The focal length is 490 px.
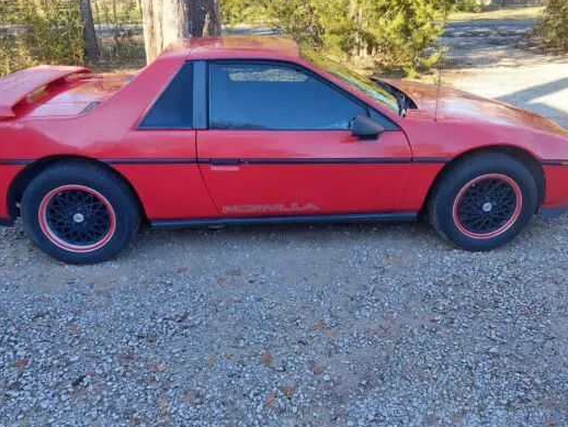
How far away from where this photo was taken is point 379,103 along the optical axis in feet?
11.0

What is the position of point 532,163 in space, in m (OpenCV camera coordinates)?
(1.77, -0.36, 3.51)

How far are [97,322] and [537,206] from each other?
3132 mm

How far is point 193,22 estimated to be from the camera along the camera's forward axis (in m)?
5.78

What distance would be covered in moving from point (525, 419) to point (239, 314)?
158 cm

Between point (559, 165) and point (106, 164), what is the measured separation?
3.11 m

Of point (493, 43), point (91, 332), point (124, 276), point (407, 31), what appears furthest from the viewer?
point (493, 43)

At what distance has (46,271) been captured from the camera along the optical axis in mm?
3381

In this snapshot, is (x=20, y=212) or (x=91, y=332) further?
(x=20, y=212)

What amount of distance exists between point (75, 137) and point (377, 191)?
2051 millimetres

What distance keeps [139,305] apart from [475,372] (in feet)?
6.43

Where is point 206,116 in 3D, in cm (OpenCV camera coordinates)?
(-51, -64, 321)

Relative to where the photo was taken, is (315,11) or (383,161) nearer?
(383,161)

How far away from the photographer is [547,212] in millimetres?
3639

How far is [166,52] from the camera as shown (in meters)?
3.36

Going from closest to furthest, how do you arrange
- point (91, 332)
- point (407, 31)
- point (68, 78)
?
1. point (91, 332)
2. point (68, 78)
3. point (407, 31)

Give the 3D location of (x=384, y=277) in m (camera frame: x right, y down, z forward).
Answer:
(0.68, 0.43, 3.36)

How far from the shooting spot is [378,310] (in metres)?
3.04

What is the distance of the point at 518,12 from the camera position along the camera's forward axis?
31054 millimetres

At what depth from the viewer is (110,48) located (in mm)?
11126

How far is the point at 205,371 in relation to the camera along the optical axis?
101 inches

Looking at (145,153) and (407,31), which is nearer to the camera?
(145,153)

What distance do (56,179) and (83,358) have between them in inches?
48.0
